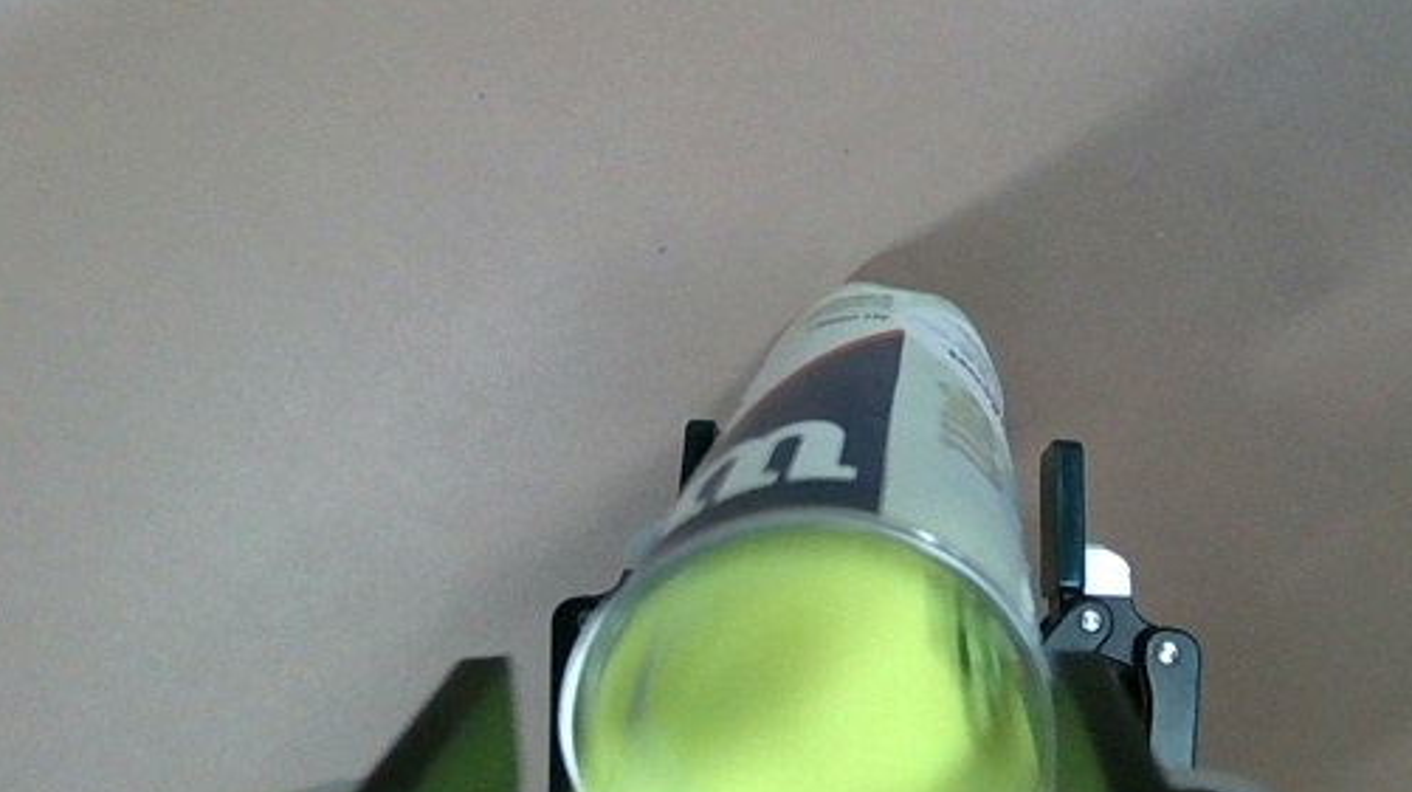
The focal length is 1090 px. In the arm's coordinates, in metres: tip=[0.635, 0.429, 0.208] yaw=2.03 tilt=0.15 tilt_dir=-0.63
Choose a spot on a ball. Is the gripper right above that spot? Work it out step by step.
Ball: at (807, 739)
Spot straight below the gripper: (782, 686)
Error right in the picture: about 0.006 m
Error up in the picture: about -0.001 m
Picture right, in the arm's axes = (cos(yaw), sin(yaw)) = (cos(2.03), sin(2.03)) = (-0.443, 0.896)
Picture up, in the arm's axes = (-sin(yaw), cos(yaw)) = (-0.896, -0.443)
Move = error right * picture right + error up * picture up = 0.006 * (-0.443, 0.896) + (-0.001) * (-0.896, -0.443) = (-0.002, 0.006) m
Target = tip + move = (0.635, 0.429) + (-0.002, 0.006) = (0.633, 0.435) m
Distance to move = sqrt((-0.002)^2 + 0.006^2) = 0.006 m
Lined up (within 0.02 m)? 0.006 < 0.02, so yes
